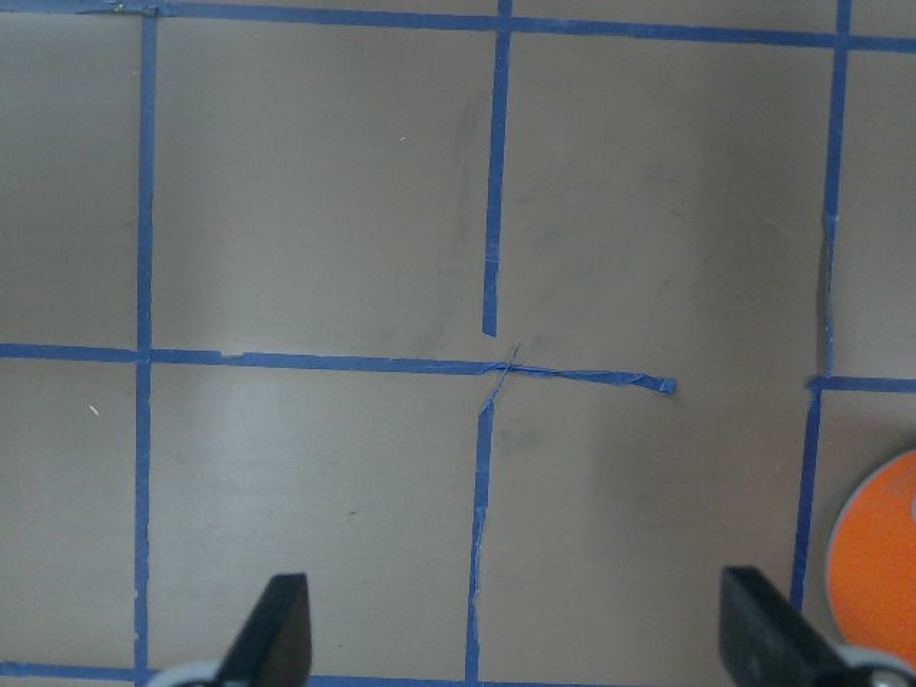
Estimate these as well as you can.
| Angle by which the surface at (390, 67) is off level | 0° |
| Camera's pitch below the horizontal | 85° |
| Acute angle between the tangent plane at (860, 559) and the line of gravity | 55° |
